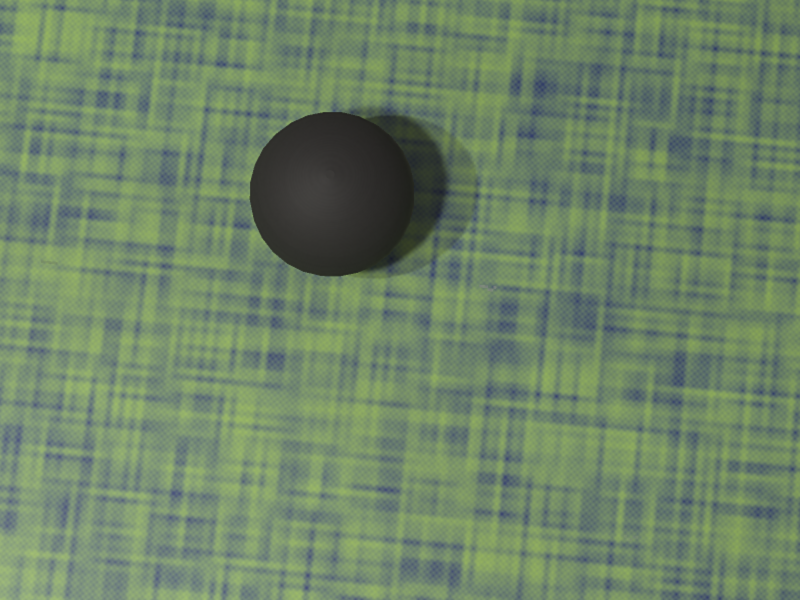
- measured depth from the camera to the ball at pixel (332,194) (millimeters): 616
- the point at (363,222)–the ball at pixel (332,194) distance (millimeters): 10
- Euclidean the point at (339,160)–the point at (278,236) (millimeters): 23
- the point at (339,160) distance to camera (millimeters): 618
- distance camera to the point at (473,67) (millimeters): 661
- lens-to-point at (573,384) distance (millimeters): 646
